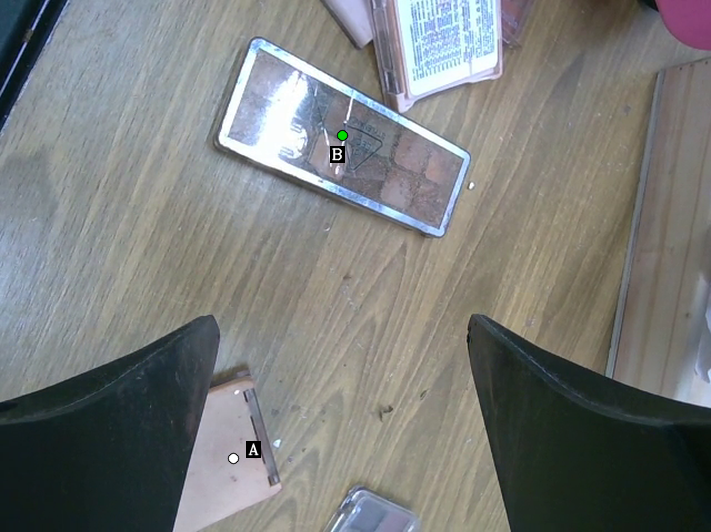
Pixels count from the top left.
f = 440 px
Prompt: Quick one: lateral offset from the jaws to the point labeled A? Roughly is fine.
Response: 5 cm to the left

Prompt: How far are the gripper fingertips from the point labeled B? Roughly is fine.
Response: 11 cm

